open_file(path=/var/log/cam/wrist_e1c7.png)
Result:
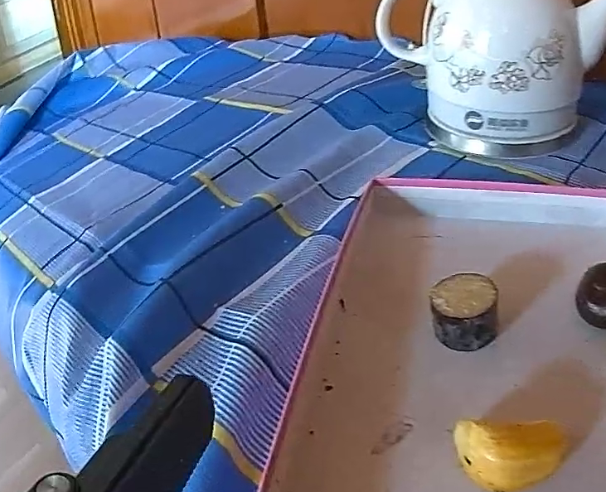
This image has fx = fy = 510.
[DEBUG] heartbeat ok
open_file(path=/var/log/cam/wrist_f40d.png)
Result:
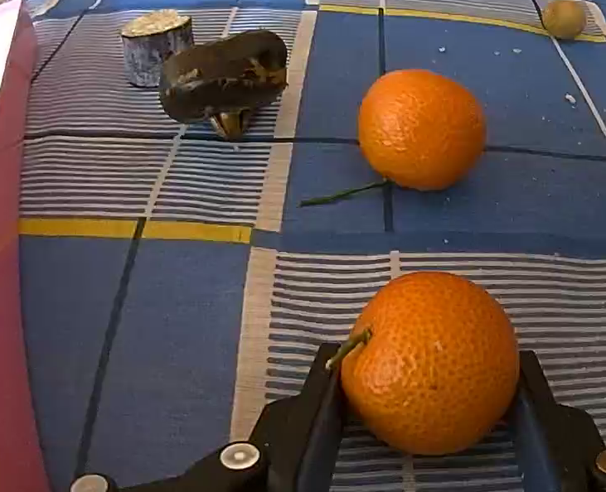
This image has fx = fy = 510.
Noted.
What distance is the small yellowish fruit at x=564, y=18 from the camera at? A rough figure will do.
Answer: Around 22 cm.
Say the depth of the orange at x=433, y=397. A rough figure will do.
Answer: Around 9 cm.
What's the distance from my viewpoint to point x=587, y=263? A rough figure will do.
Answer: Around 14 cm.
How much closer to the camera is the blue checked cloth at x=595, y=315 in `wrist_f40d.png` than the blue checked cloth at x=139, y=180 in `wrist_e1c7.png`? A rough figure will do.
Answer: 36 cm.
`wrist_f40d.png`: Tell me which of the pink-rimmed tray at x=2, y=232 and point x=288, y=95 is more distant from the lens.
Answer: Point x=288, y=95.
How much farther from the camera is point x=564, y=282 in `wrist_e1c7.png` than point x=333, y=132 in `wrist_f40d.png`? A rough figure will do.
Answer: 10 cm.
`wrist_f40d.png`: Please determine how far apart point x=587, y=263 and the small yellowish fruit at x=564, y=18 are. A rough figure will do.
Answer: Around 16 cm.
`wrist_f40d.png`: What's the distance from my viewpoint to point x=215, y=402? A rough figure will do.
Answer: Around 12 cm.
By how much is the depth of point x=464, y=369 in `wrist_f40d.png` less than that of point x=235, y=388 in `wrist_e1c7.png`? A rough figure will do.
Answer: 16 cm.
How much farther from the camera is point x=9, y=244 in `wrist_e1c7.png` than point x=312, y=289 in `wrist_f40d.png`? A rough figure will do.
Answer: 30 cm.
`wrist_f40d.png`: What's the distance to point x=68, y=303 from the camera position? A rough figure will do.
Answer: Around 14 cm.
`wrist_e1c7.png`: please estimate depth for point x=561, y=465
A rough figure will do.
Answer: Around 19 cm.
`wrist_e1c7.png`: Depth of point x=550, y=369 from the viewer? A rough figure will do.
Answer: Around 24 cm.
